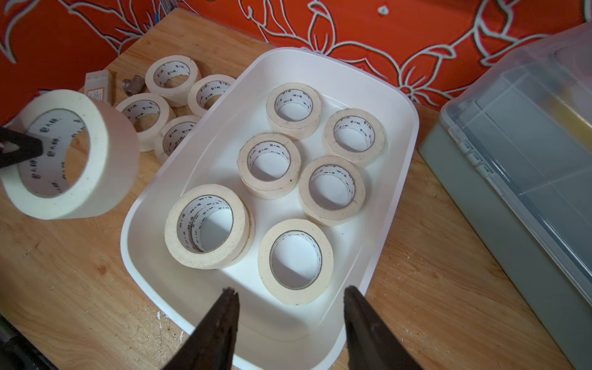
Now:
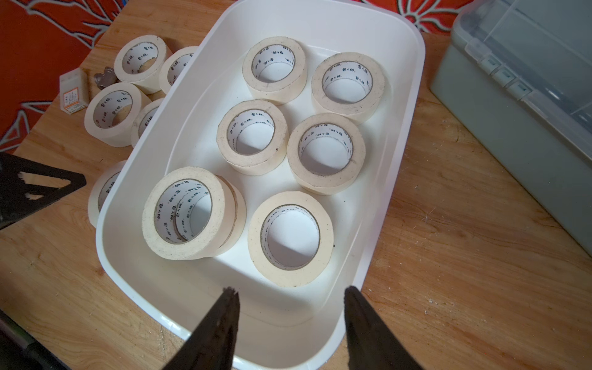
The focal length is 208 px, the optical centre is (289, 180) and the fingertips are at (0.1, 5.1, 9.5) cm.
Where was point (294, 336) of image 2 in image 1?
[292, 351]
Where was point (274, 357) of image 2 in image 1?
[277, 366]
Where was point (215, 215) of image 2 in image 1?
[235, 232]
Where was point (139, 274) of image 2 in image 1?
[155, 276]
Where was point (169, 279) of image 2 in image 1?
[180, 284]
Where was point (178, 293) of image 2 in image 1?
[188, 299]
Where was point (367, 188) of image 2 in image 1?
[364, 226]
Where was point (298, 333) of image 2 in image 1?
[295, 348]
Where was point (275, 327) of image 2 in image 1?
[274, 341]
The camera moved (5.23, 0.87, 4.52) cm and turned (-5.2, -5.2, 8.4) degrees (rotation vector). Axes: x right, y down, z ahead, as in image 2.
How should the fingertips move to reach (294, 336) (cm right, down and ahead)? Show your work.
In image 1: (292, 351)
Lens distortion: small
Without the rotation = (292, 351) rotated by (5.2, 5.2, -8.4) degrees = (332, 320)
Parallax in x = 332 - 294 = 38 px
Pixels from centre = 332 - 289 = 43 px
Depth = (focal length · move right - pixels from centre · move ahead) / parallax = (208 · 5.23 - 43 · 4.52) / 38 = (1087.84 - 194.36) / 38 = 893.48 / 38 = 23.5 cm
Right of the camera ≈ 0.6 cm
Down from the camera ≈ 16.5 cm
From the fingertips = (right, down, depth) - fingertips = (0.6, 16.5, 23.5) - (0.1, 5.1, 9.5) = (0.5, 11.4, 14.0) cm
Between the fingers? no
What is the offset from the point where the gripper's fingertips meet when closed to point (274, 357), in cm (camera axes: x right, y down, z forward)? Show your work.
In image 1: (277, 366)
Lens distortion: small
Without the rotation = (277, 366) rotated by (5.2, 5.2, -8.4) degrees = (320, 334)
Parallax in x = 320 - 274 = 46 px
Pixels from centre = 320 - 289 = 31 px
Depth = (focal length · move right - pixels from centre · move ahead) / parallax = (208 · 5.23 - 31 · 4.52) / 46 = (1087.84 - 140.12) / 46 = 947.72 / 46 = 20.6 cm
Right of the camera ≈ -1.5 cm
Down from the camera ≈ 16.4 cm
From the fingertips = (right, down, depth) - fingertips = (-1.5, 16.4, 20.6) - (0.1, 5.1, 9.5) = (-1.6, 11.3, 11.1) cm
Between the fingers? no
